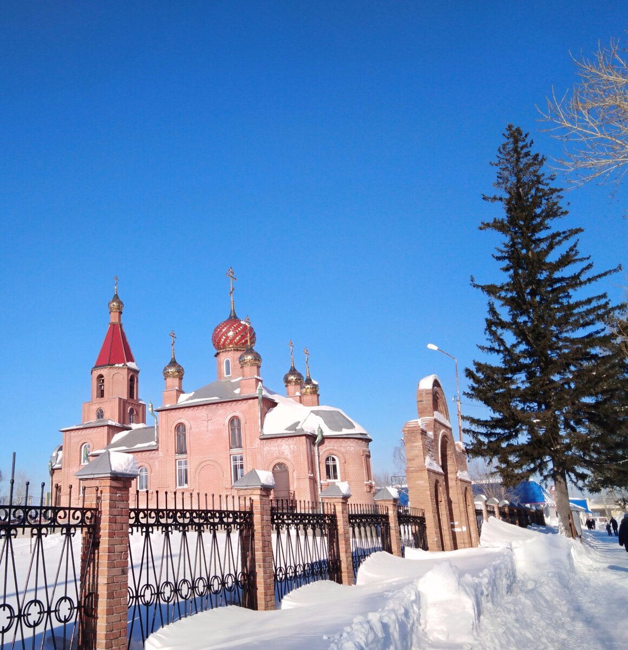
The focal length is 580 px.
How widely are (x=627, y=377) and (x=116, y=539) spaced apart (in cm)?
2083

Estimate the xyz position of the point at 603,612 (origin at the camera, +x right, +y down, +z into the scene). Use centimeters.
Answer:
(459, 456, 923)

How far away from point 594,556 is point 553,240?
999cm

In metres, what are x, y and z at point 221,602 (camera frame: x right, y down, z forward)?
(-1.28, 3.83, 8.04)

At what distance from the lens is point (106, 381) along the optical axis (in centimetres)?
3431

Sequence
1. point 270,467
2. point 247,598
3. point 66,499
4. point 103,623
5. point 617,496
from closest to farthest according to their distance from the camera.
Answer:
point 103,623 < point 247,598 < point 270,467 < point 66,499 < point 617,496

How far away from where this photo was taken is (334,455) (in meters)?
27.5

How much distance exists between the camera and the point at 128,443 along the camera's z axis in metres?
31.1

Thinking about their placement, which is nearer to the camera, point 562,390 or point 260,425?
point 562,390

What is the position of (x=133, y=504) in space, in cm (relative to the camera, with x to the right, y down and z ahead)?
(-939, 933, 3023)

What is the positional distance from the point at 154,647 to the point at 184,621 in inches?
24.1

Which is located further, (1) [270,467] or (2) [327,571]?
(1) [270,467]

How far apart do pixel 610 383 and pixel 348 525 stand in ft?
37.8

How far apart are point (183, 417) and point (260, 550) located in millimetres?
23197

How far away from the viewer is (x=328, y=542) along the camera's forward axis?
9.77 meters

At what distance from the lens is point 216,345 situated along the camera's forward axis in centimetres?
3328

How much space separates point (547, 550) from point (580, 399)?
6.27 m

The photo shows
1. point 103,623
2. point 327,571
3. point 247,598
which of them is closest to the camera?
point 103,623

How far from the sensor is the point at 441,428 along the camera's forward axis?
17.5m

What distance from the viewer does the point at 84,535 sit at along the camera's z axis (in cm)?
522

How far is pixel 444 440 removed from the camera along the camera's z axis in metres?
18.0

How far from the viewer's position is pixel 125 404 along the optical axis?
3416 cm

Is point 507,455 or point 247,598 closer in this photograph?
point 247,598
